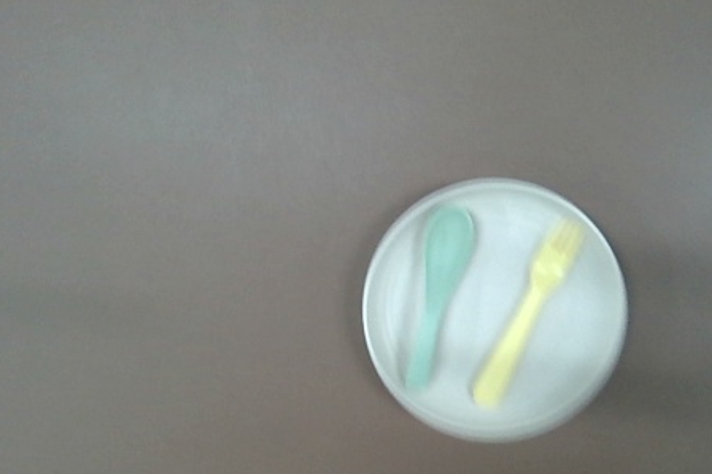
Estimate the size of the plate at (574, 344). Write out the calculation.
Actual size ~ 21.1 cm
Edge pixels: (495, 178), (495, 441)
Size in pixels = 441 - 178 = 263 px
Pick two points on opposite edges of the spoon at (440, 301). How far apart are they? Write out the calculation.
Actual size ~ 14.0 cm
Edge pixels: (429, 378), (454, 205)
Size in pixels = sqrt((454 - 429)**2 + (378 - 205)**2) = 175 px
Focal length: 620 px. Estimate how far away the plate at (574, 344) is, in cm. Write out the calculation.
Depth = focal length * actual size / size in pixels = 620 * 21.1 / 263 = 49.7 cm
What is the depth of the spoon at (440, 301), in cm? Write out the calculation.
Depth = focal length * actual size / size in pixels = 620 * 14.0 / 175 = 49.6 cm
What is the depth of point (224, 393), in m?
0.516
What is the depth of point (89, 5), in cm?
46.0
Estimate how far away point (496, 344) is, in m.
0.492
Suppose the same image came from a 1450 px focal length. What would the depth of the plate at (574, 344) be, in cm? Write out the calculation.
Depth = focal length * actual size / size in pixels = 1450 * 21.1 / 263 = 116.3 cm
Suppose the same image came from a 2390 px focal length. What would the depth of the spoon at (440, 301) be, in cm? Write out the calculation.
Depth = focal length * actual size / size in pixels = 2390 * 14.0 / 175 = 191.2 cm
